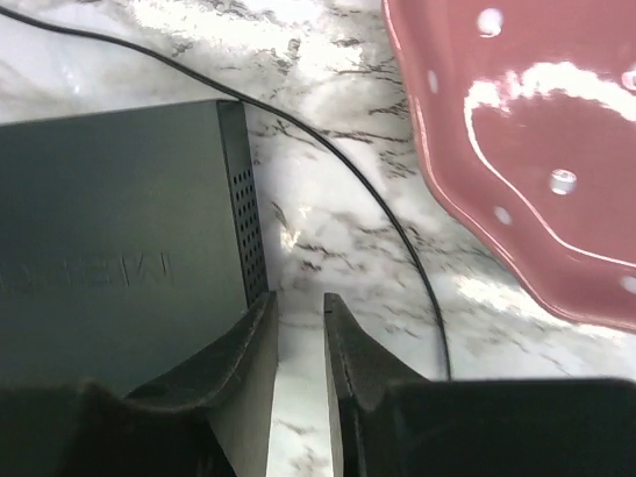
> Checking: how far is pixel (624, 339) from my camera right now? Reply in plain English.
It's about 154 mm away.
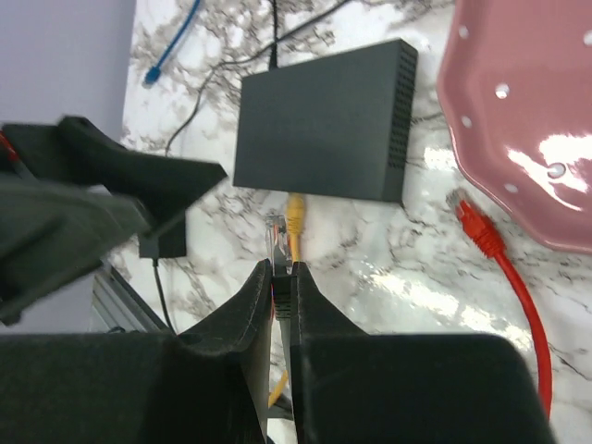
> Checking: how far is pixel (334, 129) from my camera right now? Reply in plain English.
It's about 250 mm away.
